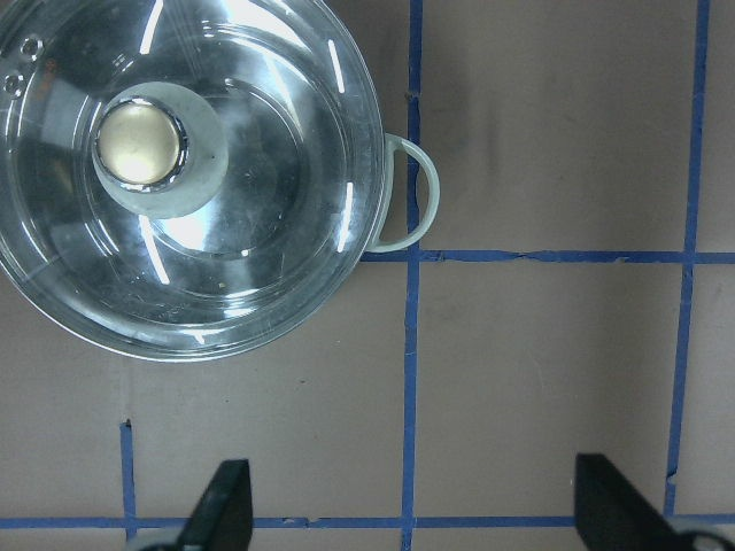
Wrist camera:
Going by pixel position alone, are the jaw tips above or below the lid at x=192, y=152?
below
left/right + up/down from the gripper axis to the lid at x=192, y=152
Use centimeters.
9.7 cm to the left; 10.7 cm up
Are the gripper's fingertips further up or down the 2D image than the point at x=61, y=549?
up
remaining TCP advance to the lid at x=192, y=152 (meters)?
0.104 m
